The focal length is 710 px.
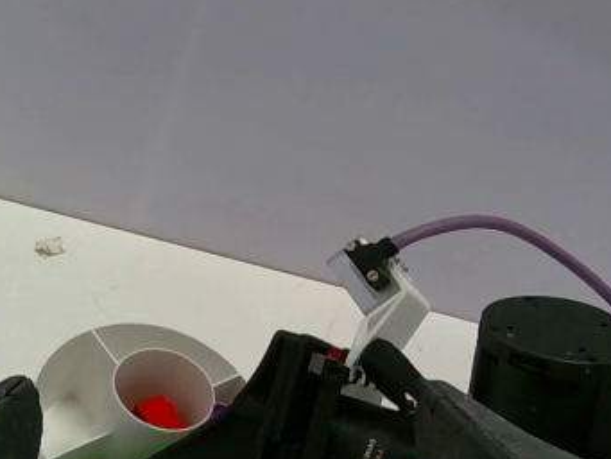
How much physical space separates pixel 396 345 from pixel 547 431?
0.100 meters

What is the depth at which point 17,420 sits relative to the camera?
0.128 m

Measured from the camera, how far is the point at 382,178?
2.235 ft

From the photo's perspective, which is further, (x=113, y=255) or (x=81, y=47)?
(x=113, y=255)

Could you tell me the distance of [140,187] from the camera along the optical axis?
66.0 cm

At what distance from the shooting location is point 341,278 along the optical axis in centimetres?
34.3

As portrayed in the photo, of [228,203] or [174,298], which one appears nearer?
[174,298]

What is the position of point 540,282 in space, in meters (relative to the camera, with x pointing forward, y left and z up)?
(0.784, -0.254, -0.059)

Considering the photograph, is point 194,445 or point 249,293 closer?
point 194,445

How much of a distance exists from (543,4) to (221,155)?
0.291m

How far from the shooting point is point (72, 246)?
25.16 inches

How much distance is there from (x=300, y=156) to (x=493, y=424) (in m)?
0.554

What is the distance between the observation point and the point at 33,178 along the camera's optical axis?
2.108ft

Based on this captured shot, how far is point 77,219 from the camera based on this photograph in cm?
67.1

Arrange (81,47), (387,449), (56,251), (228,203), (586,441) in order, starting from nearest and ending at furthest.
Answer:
(586,441) → (387,449) → (81,47) → (56,251) → (228,203)

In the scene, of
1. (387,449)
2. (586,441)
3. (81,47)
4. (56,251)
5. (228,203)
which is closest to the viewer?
(586,441)

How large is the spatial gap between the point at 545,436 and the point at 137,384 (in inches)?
10.07

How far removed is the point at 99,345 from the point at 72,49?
26.2 cm

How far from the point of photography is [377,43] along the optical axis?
60.1 cm

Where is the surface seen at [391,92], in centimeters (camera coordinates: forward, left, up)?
(62.8, -7.2, 11.5)

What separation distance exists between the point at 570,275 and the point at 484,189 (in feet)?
0.546

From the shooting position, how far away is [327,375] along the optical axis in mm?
307

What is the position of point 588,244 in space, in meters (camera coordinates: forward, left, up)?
(0.757, -0.293, -0.018)
